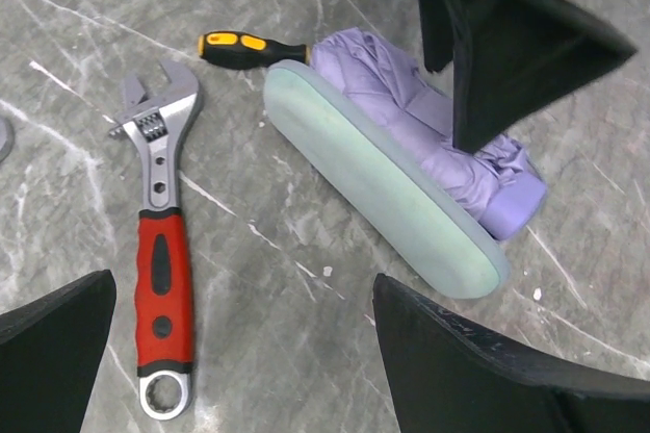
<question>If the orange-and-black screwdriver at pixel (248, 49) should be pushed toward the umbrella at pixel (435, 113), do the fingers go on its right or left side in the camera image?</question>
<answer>left</answer>
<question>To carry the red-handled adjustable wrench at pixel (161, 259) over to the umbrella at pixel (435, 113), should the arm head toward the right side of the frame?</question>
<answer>yes</answer>
